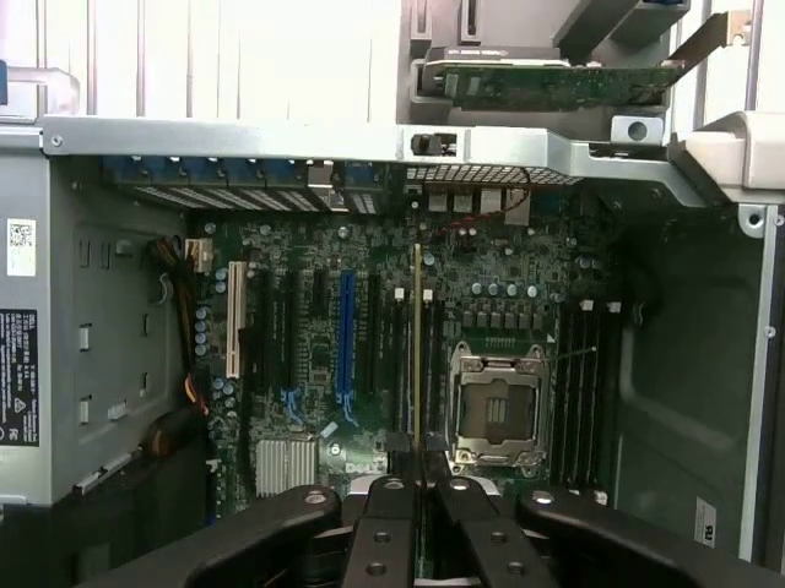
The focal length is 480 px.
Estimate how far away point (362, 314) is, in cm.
36.5
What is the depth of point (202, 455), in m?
0.345
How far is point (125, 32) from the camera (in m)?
0.375
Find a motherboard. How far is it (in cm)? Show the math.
Location: (437, 317)
Edge pixels: (197, 365), (601, 331)
Span in pixels = sqrt((601 - 197)**2 + (365 - 331)**2) = 405 px
Actual span ~ 30.6 cm
Distance from the camera = focal length * actual span / span in pixels = 480 * 30.6 / 405 = 36.3 cm
